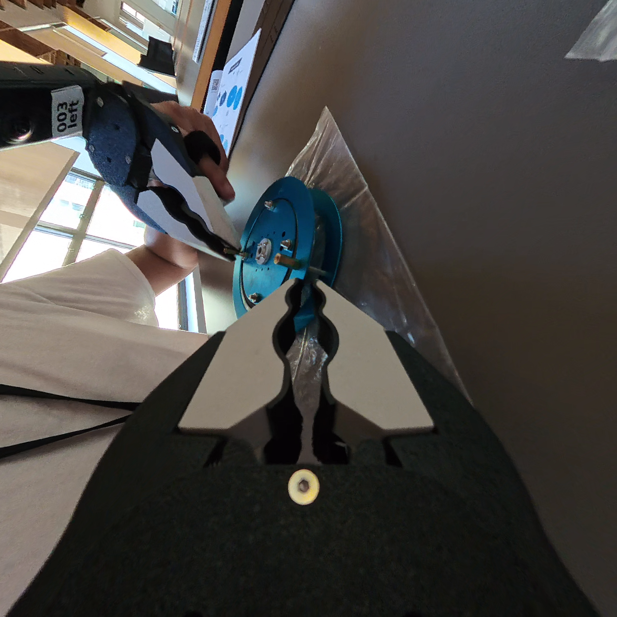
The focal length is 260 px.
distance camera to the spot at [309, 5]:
25.7 centimeters
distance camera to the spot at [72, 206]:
256.2 centimeters
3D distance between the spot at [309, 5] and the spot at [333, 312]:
33.8 centimeters
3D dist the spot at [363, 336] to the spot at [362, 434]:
3.5 centimeters
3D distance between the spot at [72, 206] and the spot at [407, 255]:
354.5 centimeters
